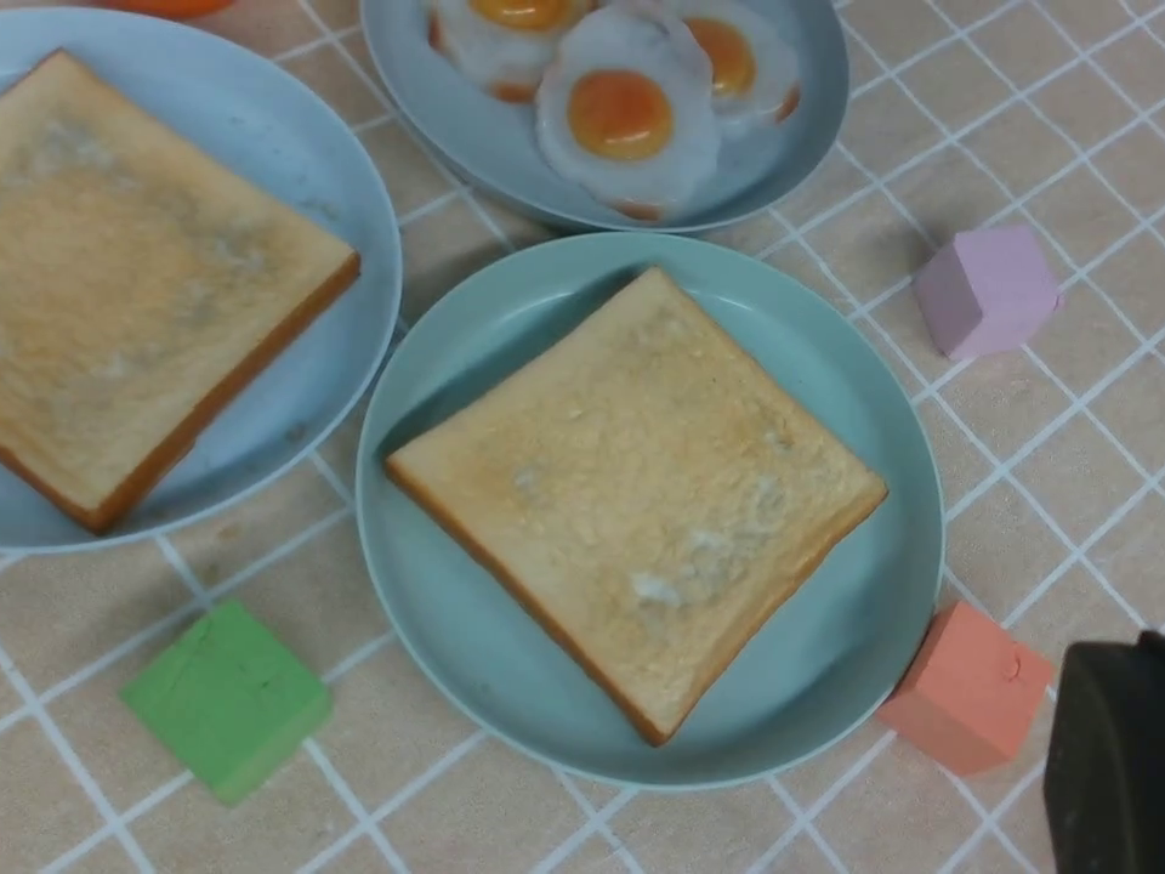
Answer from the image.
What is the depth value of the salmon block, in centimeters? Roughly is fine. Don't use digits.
Thirty-two centimetres
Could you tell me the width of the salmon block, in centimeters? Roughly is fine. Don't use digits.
Four centimetres
